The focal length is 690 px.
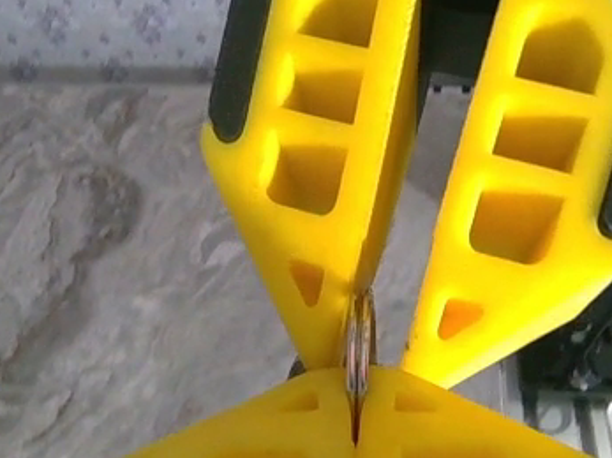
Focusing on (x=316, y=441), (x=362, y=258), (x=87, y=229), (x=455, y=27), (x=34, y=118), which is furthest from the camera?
(x=34, y=118)

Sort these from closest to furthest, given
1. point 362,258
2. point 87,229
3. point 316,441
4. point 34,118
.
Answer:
point 316,441, point 362,258, point 87,229, point 34,118

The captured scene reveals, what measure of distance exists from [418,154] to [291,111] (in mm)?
520

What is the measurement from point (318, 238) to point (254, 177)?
12 millimetres

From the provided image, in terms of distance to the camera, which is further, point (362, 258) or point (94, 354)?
point (94, 354)

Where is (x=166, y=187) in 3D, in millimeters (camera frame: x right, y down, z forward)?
(-119, -37, 601)

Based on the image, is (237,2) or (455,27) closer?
(237,2)

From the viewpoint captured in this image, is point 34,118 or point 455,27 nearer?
point 455,27

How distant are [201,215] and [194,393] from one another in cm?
16.6

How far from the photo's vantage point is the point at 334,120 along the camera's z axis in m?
0.104

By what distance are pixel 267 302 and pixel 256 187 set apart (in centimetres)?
40.5

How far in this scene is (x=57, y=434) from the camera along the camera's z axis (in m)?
0.439

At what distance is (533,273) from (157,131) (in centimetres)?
60.7

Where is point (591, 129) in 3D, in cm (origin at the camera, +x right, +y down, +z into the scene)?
(3.7, -1.3, 8.7)

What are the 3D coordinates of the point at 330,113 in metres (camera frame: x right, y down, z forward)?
(0.004, -0.017, 0.103)

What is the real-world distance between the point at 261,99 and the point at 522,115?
0.036m

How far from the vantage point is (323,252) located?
9.5cm

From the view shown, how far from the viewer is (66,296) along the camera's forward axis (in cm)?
51.9

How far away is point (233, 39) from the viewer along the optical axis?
0.322 feet

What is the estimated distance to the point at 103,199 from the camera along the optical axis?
1.958 feet

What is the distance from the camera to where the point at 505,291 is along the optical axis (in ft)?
0.294

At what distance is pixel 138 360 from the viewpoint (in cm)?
47.3

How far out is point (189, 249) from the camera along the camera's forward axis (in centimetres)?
54.4
